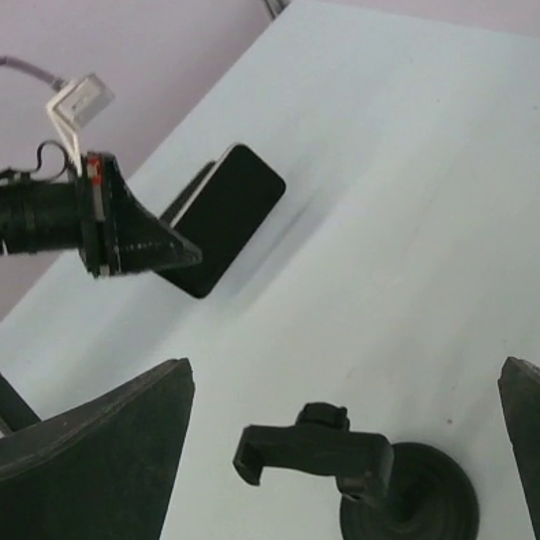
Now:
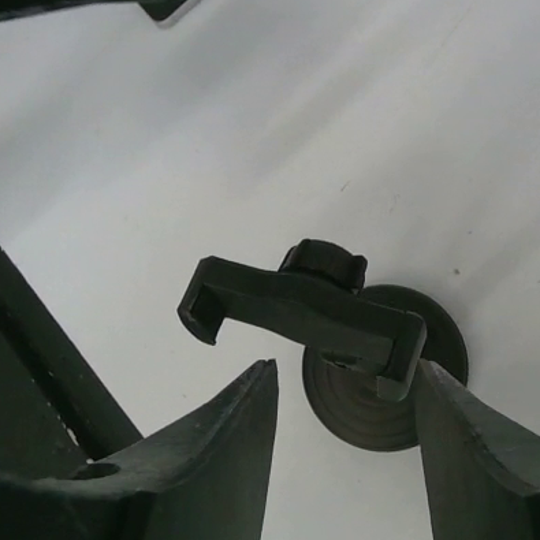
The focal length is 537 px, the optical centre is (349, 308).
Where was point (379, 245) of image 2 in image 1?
[385, 413]
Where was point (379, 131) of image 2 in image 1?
[369, 328]
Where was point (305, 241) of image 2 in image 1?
[306, 405]
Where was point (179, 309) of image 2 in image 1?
[234, 461]
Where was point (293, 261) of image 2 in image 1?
[300, 418]
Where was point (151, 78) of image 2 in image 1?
[195, 324]
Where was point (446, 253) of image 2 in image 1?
[438, 408]
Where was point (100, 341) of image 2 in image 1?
[172, 539]
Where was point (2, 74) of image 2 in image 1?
[86, 343]
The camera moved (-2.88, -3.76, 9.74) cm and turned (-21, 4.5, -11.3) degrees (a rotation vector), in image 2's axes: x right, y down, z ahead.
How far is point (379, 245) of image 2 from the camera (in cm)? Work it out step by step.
Match in image 1: (385, 413)
Lens distortion: small
Corrected for the turn = (385, 413) rotated by (21, -4.5, 11.3) degrees = (341, 216)
Parallax in x = 341 − 379 = -38 px
Pixels from centre = 341 − 349 = -8 px
Depth = (focal length × move right − pixels from centre × move ahead) ÷ parallax = (537 × (-2.88) − (-8) × 9.74) ÷ (-38) = (-1546.56 − (-77.92)) ÷ (-38) = -1468.64 ÷ (-38) = 38.6 cm
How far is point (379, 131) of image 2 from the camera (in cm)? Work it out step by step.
Match in image 1: (369, 328)
Lens distortion: small
Corrected for the turn = (369, 328) rotated by (21, -4.5, 11.3) degrees = (342, 125)
Parallax in x = 342 − 379 = -37 px
Pixels from centre = 342 − 349 = -7 px
Depth = (focal length × move right − pixels from centre × move ahead) ÷ parallax = (537 × (-2.88) − (-7) × 9.74) ÷ (-37) = (-1546.56 − (-68.18)) ÷ (-37) = -1478.38 ÷ (-37) = 40.0 cm
